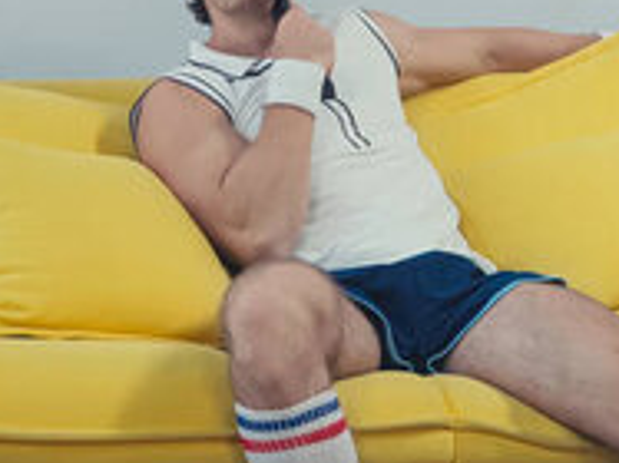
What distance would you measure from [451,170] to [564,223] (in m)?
0.22

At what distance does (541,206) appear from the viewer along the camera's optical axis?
2.67m

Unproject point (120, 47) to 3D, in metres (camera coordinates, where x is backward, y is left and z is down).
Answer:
(-3.39, 0.33, -0.32)

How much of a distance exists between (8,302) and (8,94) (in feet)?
1.47

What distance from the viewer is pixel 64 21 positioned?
3385 mm

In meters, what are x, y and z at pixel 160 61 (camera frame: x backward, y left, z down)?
(-3.39, 0.26, -0.30)

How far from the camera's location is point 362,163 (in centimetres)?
262

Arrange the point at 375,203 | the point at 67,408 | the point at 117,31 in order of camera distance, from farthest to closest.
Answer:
1. the point at 117,31
2. the point at 375,203
3. the point at 67,408

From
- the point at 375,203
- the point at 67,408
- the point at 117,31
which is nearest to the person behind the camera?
the point at 67,408

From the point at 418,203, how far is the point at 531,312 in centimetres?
32

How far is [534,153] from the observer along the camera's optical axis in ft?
8.95

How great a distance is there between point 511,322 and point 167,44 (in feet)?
4.04

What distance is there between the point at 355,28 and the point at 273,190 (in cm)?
42

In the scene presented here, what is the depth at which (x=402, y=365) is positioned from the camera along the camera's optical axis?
2.37 metres

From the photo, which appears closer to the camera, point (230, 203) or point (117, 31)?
point (230, 203)

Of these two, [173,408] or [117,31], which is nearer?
[173,408]

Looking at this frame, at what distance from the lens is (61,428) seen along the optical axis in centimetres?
217

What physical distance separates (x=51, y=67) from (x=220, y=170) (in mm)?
941

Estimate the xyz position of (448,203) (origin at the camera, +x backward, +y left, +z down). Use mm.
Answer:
(-2672, -194, -39)

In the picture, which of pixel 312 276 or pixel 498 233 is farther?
pixel 498 233

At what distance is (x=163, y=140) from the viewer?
2.60 metres

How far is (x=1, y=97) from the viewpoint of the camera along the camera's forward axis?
8.89 feet

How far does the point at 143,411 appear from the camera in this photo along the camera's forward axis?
2.18 metres
